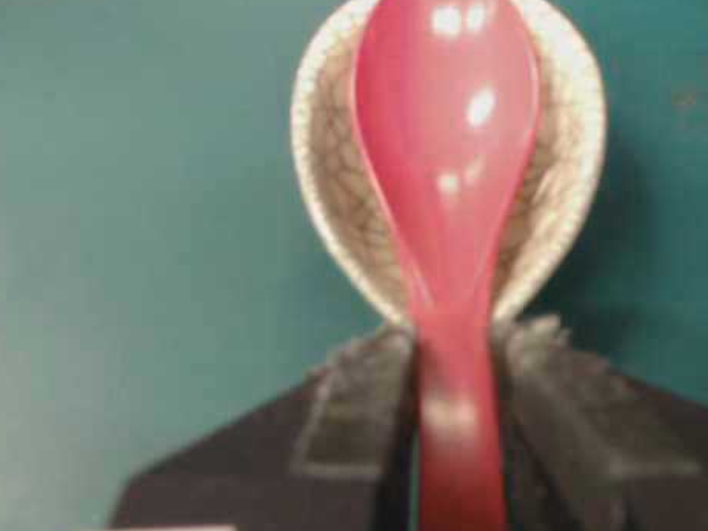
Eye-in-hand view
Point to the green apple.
There isn't a green apple in this view.
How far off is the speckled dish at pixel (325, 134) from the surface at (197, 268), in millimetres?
Approx. 42 millimetres
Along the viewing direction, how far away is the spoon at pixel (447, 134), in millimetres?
Approx. 198 millimetres
